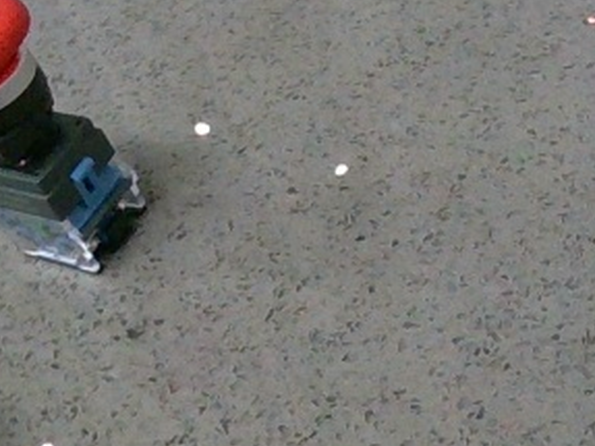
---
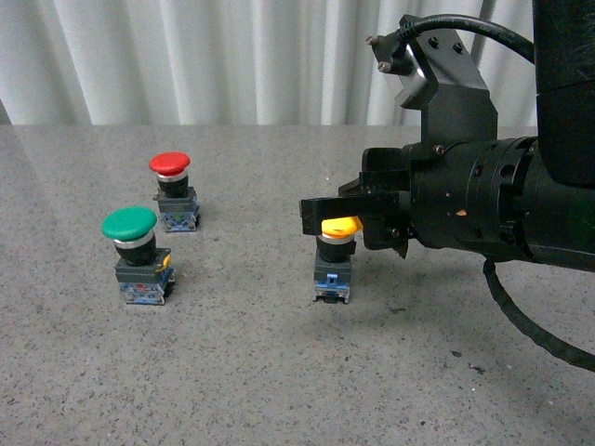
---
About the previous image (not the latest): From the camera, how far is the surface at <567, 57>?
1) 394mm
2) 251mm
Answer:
2
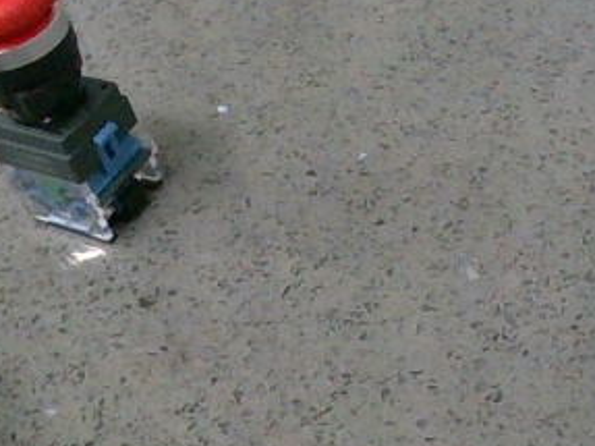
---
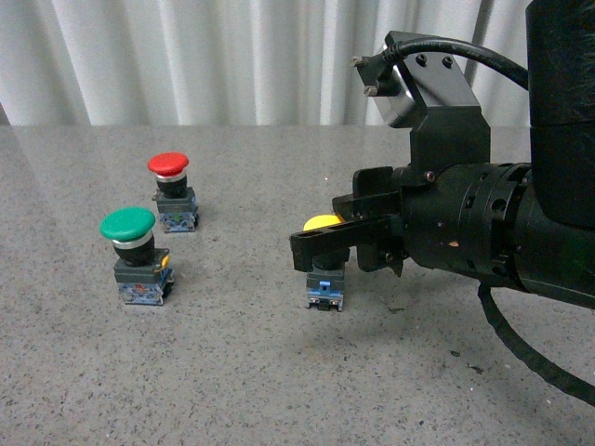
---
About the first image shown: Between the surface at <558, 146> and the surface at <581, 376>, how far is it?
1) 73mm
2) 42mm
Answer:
1
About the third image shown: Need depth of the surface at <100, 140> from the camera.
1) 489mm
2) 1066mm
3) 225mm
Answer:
3
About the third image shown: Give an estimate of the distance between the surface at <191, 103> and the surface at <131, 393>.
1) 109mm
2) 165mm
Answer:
1
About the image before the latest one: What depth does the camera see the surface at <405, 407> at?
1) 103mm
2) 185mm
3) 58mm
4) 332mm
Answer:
2
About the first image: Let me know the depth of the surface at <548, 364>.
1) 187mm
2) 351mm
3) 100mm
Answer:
1
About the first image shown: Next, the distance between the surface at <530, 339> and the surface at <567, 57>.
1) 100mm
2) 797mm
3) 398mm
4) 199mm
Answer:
1
